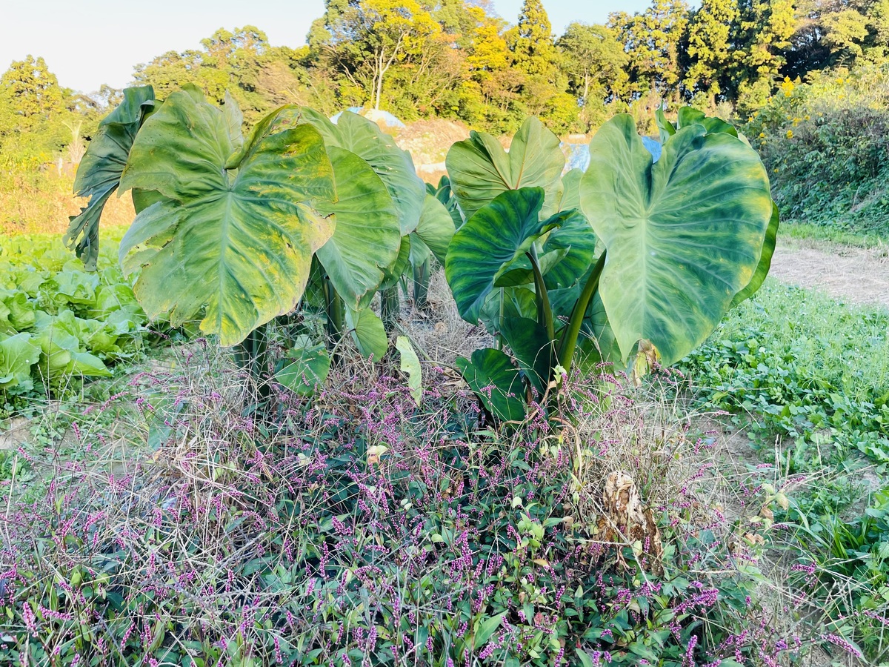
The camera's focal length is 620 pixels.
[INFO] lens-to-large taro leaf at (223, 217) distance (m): 1.37
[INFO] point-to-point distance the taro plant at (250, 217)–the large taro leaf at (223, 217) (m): 0.06
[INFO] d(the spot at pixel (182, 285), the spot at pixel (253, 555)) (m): 0.60
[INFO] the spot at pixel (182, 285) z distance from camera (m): 1.35
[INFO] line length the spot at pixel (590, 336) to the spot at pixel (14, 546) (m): 1.34
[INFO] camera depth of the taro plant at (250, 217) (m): 1.37
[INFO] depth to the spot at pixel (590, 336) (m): 1.52
